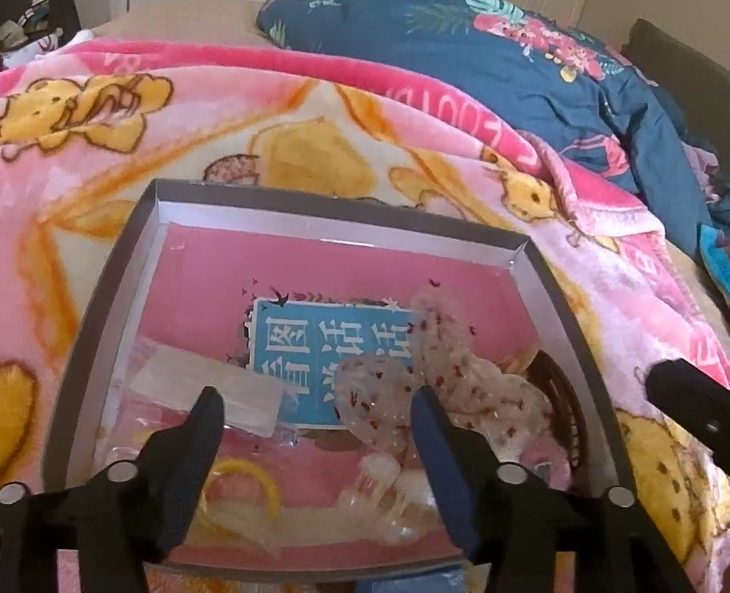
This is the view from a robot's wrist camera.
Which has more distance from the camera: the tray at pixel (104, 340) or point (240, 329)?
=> point (240, 329)
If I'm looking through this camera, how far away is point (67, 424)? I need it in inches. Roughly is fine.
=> approximately 5 in
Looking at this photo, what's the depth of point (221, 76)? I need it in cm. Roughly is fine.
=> approximately 42 cm
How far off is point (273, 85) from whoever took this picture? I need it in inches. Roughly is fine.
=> approximately 17 in
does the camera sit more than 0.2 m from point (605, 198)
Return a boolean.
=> true
